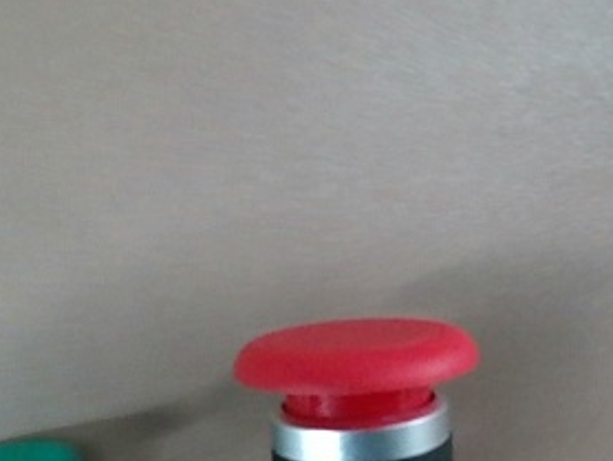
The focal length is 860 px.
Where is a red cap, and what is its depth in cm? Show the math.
Pixel: (358, 365)
Endpoints: (239, 379), (470, 368)
Apparent span = sqrt((470 - 239)**2 + (379 - 368)**2) = 231 px
True span ~ 3.6 cm
Depth = focal length * true span / apparent span = 860 * 3.6 / 231 = 13.4 cm
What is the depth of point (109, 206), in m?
0.166
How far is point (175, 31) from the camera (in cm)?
16.2
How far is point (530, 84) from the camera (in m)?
0.163
